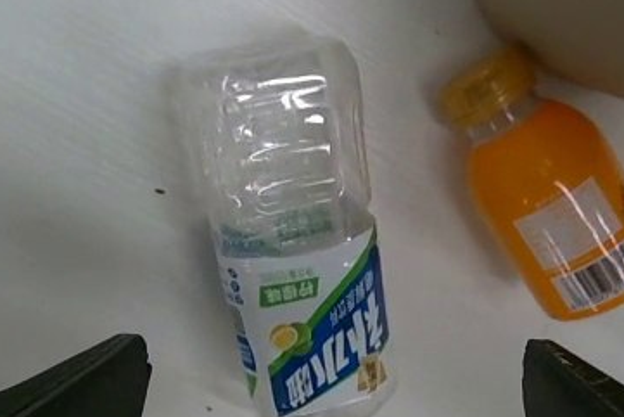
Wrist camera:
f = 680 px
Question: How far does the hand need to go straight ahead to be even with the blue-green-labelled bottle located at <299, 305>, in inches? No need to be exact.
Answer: Roughly 3in

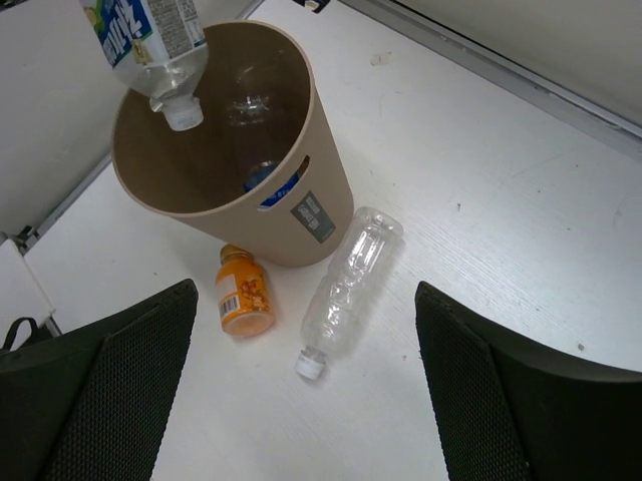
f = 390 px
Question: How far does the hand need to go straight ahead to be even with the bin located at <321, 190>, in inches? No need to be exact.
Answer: Roughly 8in

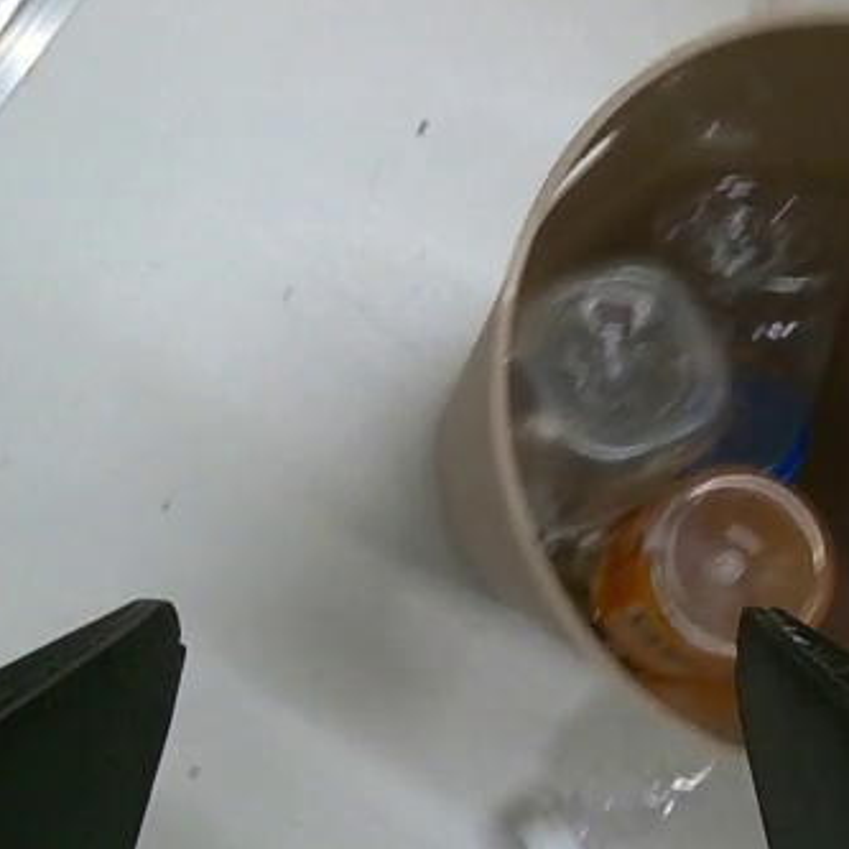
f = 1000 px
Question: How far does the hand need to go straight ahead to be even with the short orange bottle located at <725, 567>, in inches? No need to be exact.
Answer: Roughly 4in

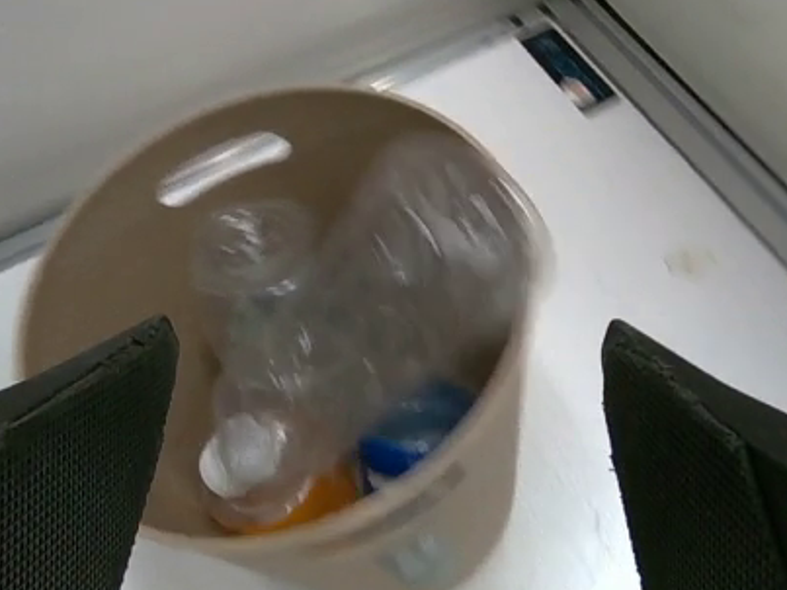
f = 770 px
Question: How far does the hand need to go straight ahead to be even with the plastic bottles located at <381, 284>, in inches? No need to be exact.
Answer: Roughly 5in

